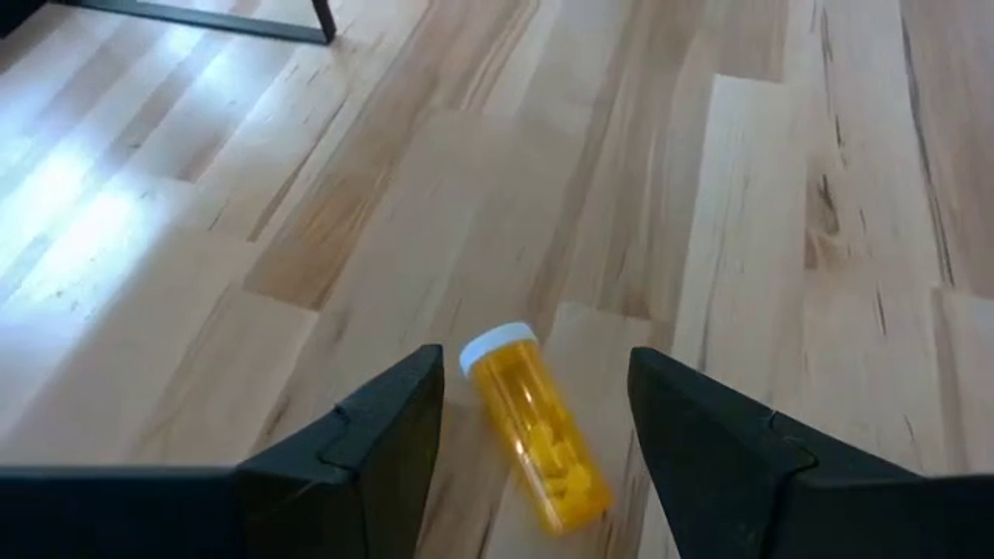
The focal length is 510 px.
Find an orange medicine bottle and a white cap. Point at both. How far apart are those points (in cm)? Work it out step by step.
Orange medicine bottle: at (502, 364), depth ≈ 16.0 cm
White cap: at (513, 333), depth ≈ 16.1 cm
Difference in the image plane ≈ 1.0 cm
Depth difference = 16.1 - 16.0 = 0.1 cm
Straight-line distance = √(difference in the image plane² + depth difference²) = √(1.0² + 0.1²) = 1.0 cm
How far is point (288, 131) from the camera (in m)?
0.25
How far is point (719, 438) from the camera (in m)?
0.07
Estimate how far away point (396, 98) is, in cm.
25.3
